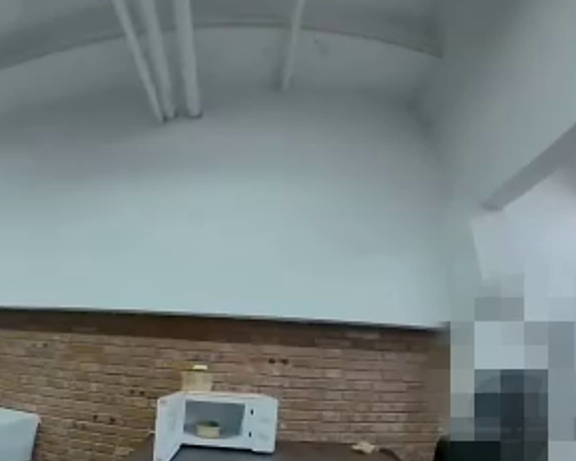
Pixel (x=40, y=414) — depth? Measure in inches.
About 41.0 inches from the camera.
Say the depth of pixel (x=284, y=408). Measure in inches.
That's 56.7 inches.
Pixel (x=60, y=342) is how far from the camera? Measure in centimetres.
I'd estimate 126.0 centimetres.
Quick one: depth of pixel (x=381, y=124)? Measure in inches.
It's about 90.1 inches away.
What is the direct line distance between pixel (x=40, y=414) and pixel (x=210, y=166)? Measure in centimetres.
It's about 178.2 centimetres.
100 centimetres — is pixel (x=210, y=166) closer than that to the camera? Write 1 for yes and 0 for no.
0
